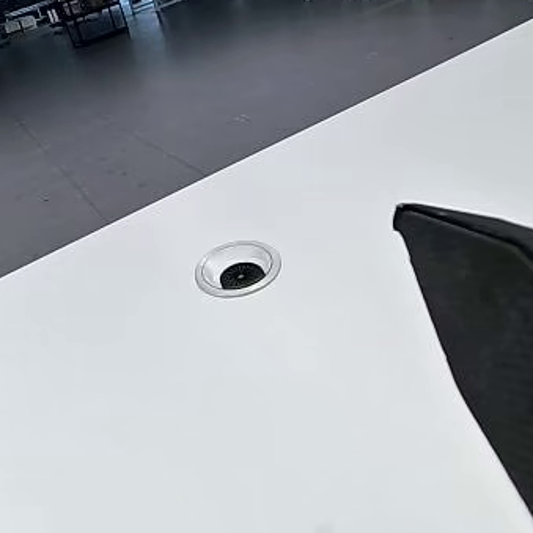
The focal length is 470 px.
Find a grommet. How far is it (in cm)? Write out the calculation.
Pixel: (238, 272)
Edges: (197, 268), (279, 268)
Apparent size = 279 - 197 = 82 px
Actual size ≈ 6.7 cm
Distance = focal length · actual size / apparent size = 470 · 6.7 / 82 = 38.4 cm
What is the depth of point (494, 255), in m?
0.067
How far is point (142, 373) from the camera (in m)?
0.302
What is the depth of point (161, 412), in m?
0.270
